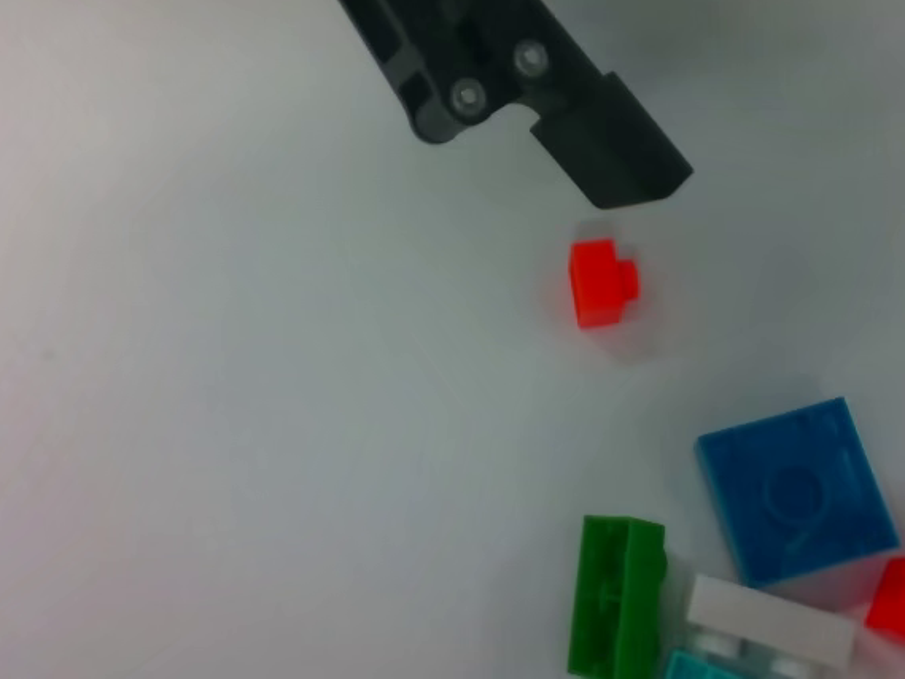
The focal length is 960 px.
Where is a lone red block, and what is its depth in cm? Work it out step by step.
Pixel: (600, 282)
Edge pixels: (599, 239), (610, 324)
Apparent size = √((610 - 599)² + (324 - 239)²) = 86 px
Physical size ≈ 1.9 cm
Depth = focal length × physical size / apparent size = 960 × 1.9 / 86 = 21.2 cm
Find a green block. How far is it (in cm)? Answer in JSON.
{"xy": [616, 616], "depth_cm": 19.4}
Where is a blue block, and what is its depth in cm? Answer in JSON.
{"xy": [794, 490], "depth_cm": 19.8}
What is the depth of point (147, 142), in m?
0.23
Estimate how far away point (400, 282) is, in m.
0.22
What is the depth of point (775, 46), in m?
0.23
